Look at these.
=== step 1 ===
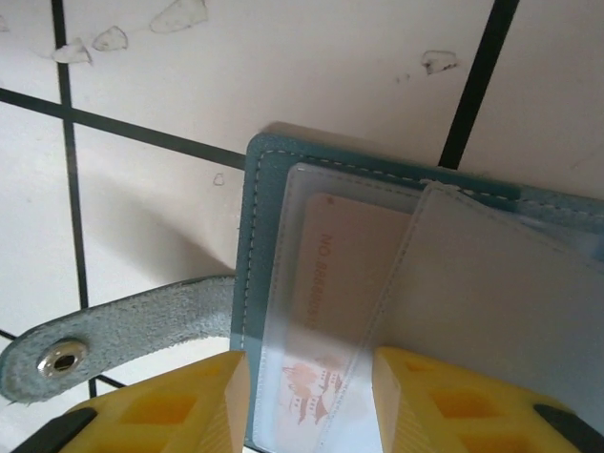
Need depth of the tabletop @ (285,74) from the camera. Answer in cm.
8.2
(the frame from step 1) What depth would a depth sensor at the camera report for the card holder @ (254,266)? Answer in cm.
9.9
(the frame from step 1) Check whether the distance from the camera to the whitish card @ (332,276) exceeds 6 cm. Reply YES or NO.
YES.
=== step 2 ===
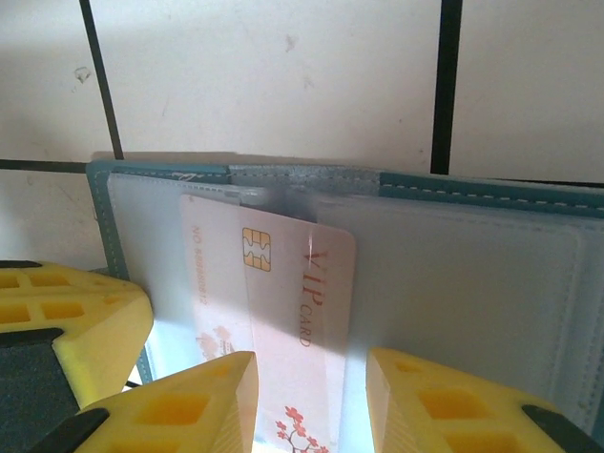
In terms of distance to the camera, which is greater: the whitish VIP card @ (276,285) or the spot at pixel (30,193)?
spot at pixel (30,193)
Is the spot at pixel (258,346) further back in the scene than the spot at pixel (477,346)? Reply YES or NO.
YES.
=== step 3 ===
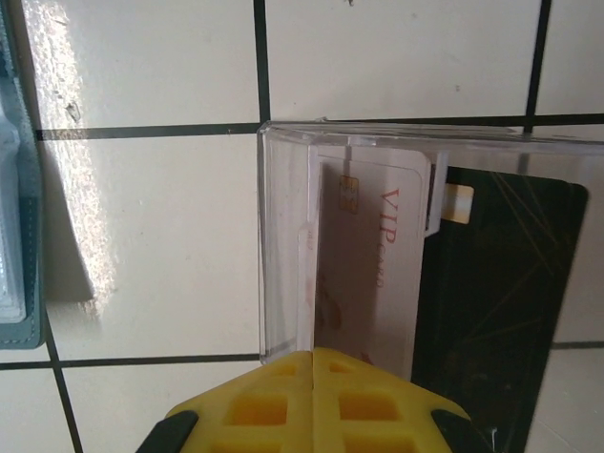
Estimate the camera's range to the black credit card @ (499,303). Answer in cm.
10.6
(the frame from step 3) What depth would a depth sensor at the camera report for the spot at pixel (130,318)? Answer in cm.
16.2
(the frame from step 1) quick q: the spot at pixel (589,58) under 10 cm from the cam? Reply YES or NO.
YES.
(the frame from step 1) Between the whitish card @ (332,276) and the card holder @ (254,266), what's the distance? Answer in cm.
2.1
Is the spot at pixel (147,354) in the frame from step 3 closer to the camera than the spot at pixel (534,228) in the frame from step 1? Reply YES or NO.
NO.
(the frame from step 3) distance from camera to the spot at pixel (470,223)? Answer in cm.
10.6
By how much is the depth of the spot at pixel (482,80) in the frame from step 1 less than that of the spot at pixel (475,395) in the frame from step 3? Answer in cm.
4.5
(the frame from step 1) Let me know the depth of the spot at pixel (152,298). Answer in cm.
10.0
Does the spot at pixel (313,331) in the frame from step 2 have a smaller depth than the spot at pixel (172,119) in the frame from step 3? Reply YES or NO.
YES.
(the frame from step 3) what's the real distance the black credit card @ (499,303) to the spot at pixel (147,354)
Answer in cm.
14.4
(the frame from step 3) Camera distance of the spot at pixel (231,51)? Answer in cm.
13.3
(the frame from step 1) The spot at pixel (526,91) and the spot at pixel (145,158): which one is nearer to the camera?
spot at pixel (526,91)
